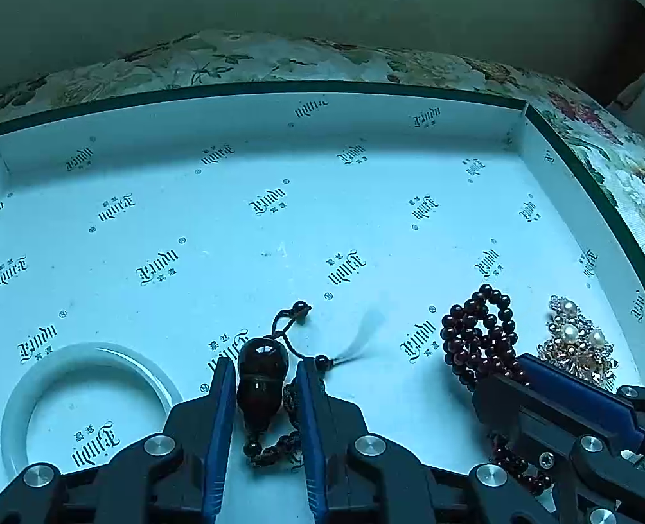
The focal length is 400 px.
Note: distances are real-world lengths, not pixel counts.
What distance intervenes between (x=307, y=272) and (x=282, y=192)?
0.153ft

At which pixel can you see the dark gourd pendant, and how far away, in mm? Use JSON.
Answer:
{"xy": [261, 381], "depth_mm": 115}

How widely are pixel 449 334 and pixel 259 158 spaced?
0.13 m

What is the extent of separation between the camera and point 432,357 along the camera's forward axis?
0.479 ft

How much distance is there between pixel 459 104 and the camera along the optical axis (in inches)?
8.55

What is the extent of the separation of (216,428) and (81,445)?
0.06 m

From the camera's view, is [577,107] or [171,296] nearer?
[171,296]

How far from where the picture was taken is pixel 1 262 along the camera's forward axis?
137mm

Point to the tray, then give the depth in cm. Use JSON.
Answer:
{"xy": [588, 193], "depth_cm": 19.1}

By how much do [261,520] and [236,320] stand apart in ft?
0.24

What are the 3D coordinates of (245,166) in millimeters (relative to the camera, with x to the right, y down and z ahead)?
(-38, -48, 192)

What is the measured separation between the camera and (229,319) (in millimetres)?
142

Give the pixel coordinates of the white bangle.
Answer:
(87,405)

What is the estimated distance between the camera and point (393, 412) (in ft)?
0.43

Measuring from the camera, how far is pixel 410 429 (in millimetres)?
128

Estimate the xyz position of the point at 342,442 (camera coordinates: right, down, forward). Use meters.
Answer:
(0.005, 0.040, 0.082)

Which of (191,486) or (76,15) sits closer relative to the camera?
(191,486)

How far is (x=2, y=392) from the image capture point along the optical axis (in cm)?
10.6

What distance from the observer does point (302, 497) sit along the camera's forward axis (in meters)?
0.11

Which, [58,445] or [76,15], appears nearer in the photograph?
[58,445]
